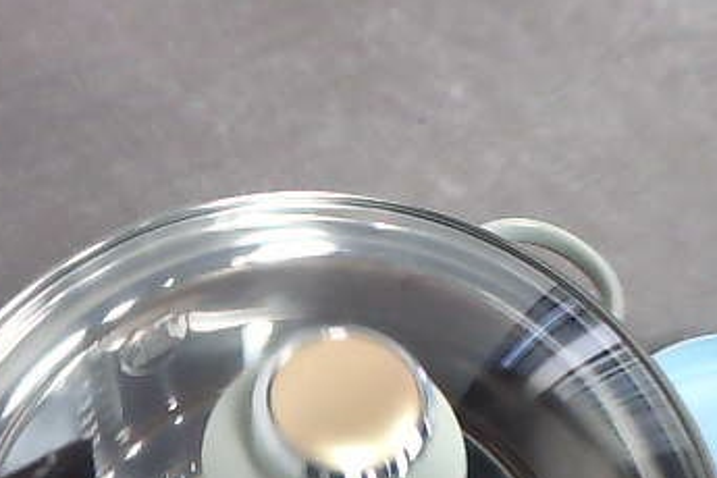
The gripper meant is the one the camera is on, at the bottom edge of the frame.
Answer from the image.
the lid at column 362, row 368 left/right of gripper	left
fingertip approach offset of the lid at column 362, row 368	109 mm
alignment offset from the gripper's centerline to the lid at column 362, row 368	left 14 mm, down 38 mm
